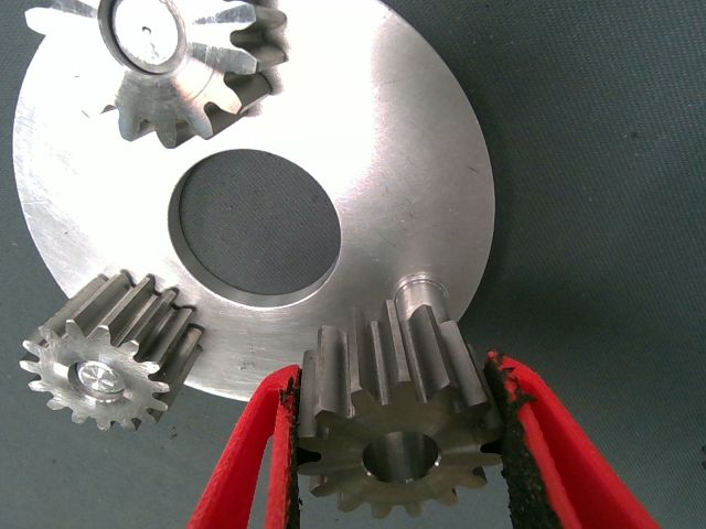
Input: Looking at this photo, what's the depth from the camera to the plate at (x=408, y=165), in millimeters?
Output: 113 millimeters
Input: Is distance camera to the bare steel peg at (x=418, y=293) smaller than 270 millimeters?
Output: yes
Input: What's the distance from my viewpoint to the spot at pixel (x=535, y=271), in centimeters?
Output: 13.3 centimeters
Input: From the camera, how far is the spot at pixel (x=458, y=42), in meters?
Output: 0.104 meters
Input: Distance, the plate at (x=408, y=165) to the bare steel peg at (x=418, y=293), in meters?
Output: 0.037 meters
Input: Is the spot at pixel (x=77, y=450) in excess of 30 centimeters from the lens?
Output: no
